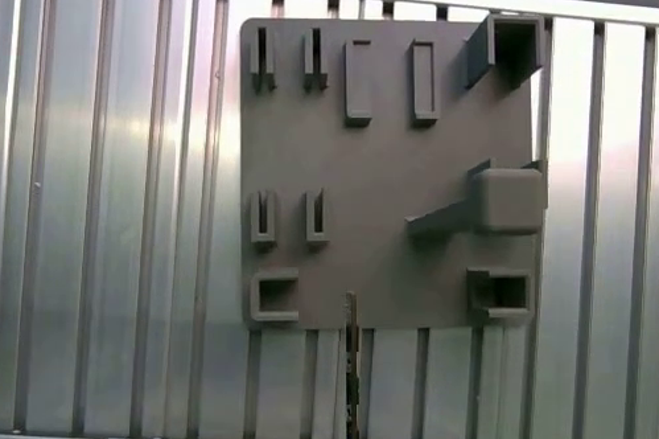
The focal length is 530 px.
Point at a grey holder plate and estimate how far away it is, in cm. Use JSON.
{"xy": [365, 128], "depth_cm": 36.4}
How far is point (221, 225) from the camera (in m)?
0.365
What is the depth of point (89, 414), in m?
0.358
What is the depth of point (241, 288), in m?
0.365
